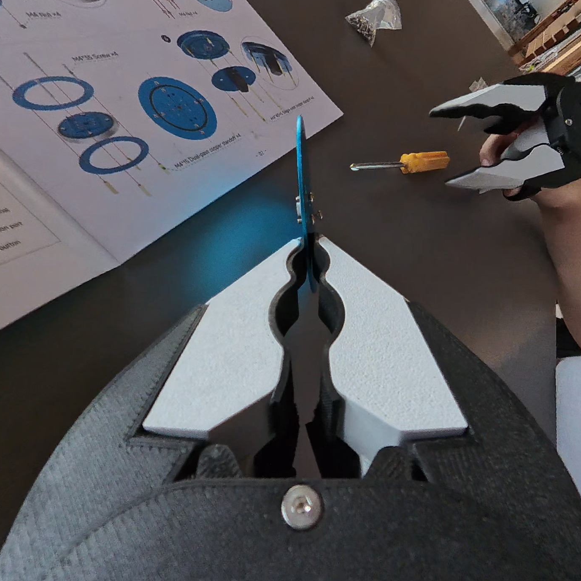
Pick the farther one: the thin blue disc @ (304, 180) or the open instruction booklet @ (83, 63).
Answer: That would be the open instruction booklet.
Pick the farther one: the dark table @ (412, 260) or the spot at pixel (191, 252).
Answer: That would be the dark table @ (412, 260).
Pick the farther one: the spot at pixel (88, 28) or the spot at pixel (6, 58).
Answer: That would be the spot at pixel (88, 28).
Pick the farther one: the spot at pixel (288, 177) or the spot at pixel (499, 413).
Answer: That would be the spot at pixel (288, 177).
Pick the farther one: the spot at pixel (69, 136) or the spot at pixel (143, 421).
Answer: That would be the spot at pixel (69, 136).
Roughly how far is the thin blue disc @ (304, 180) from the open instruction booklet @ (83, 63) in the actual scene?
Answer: Looks like 12.2 cm.
